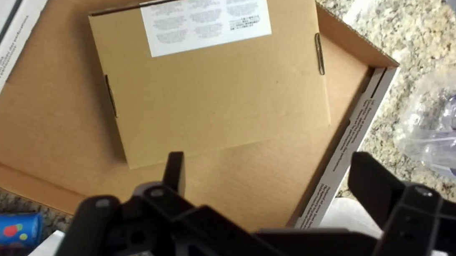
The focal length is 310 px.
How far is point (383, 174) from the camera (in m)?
0.133
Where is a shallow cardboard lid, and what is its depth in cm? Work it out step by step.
Position in the image: (215, 97)
Endpoints: (110, 91), (316, 51)
Size in the image = √((316 - 110)² + (91 - 51)²) = 210 px
Real size ≈ 22.0 cm
Depth = focal length · real size / size in the image = 310 · 22.0 / 210 = 32.5 cm
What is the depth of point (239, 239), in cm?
8.4
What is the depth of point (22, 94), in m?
0.318
